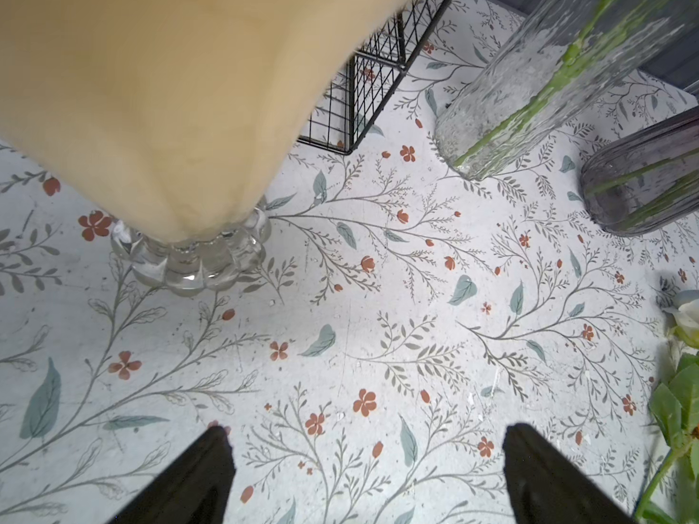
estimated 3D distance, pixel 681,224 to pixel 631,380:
0.250 m
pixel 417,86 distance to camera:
0.314 m
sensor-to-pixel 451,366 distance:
0.248 m
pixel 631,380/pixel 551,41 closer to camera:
Pixel 551,41
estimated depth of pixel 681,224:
0.407 m
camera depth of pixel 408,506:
0.212 m
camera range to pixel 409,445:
0.223 m
